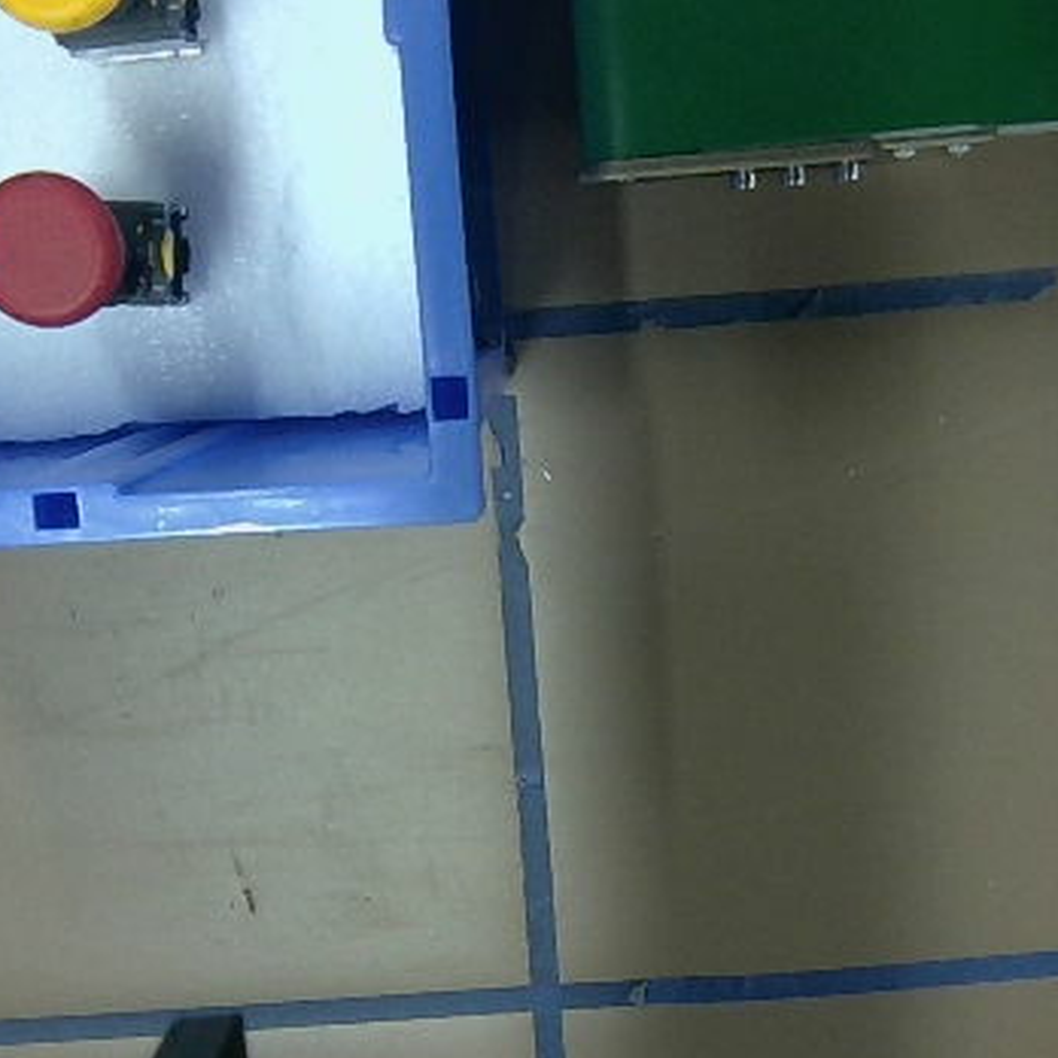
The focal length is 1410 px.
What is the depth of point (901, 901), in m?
0.499
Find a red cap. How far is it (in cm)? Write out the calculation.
Location: (47, 244)
Edge pixels: (10, 179), (81, 320)
Span in pixels = sqrt((81 - 10)^2 + (320 - 179)^2) = 158 px
True span: about 3.8 cm
Depth = focal length * true span / span in pixels = 1410 * 3.8 / 158 = 33.9 cm
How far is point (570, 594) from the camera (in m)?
0.480
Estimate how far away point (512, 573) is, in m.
0.479
